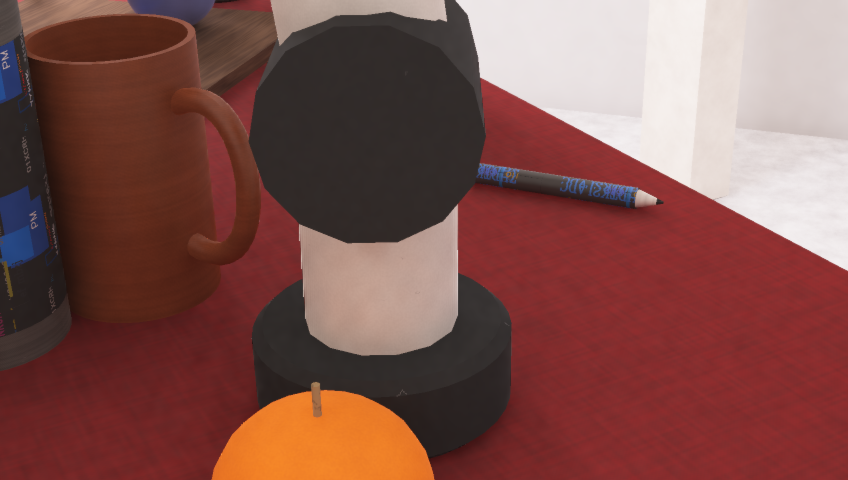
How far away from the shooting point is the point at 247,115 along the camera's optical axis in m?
0.74

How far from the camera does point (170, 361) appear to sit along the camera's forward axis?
1.603 feet

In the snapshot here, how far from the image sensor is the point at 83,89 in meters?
0.47

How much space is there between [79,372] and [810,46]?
2.84 m

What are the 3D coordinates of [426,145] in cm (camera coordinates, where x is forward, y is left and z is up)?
(37.6, -0.1, 2.9)

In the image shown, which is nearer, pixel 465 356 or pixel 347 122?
pixel 347 122

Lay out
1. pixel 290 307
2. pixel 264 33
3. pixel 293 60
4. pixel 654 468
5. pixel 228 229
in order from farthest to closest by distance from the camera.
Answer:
pixel 264 33 > pixel 228 229 > pixel 290 307 > pixel 654 468 > pixel 293 60

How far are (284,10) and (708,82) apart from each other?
2372 mm

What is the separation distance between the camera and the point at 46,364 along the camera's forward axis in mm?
488

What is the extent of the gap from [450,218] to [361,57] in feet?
0.25

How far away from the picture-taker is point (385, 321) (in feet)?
1.37

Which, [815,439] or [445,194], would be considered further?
[815,439]

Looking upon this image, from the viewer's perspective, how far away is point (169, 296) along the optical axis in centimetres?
51.8

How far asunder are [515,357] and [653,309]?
0.235ft

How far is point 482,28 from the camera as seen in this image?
3.33m

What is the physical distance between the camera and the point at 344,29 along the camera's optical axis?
360 mm

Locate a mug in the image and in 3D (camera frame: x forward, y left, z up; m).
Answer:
(136,165), at (0.487, 0.115, 0.030)

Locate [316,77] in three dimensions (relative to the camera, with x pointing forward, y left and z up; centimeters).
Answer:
(36.6, 3.2, 4.9)
